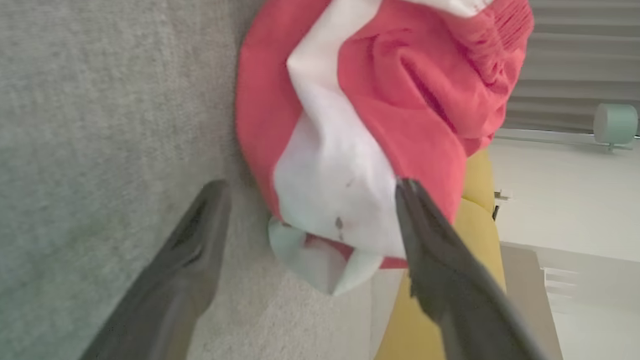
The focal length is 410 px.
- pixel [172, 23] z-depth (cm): 11.1
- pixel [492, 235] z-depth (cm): 157.6
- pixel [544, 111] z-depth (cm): 345.8
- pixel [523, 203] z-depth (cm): 234.2
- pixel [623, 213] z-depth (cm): 223.0
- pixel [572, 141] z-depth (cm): 330.2
